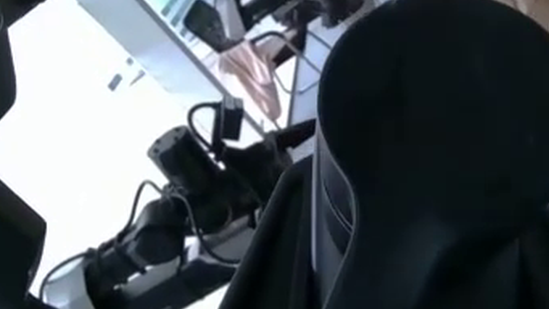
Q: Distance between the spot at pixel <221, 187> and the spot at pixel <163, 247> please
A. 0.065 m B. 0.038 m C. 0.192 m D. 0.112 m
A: D
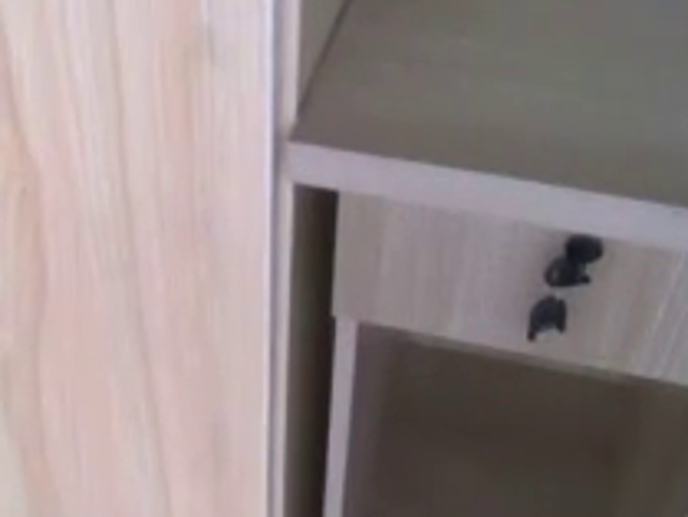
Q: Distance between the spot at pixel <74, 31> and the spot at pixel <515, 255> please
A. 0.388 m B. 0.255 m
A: B
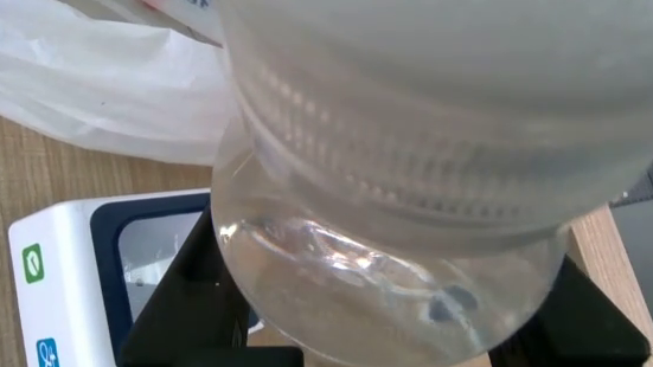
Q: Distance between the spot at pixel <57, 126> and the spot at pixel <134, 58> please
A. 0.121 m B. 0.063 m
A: B
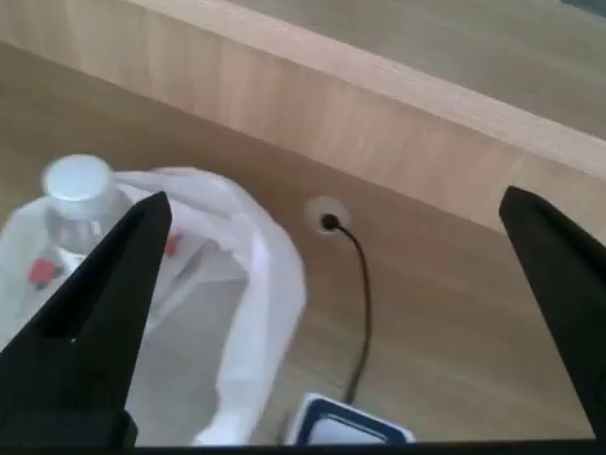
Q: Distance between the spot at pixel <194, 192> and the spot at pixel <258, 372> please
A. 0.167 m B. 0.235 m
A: A
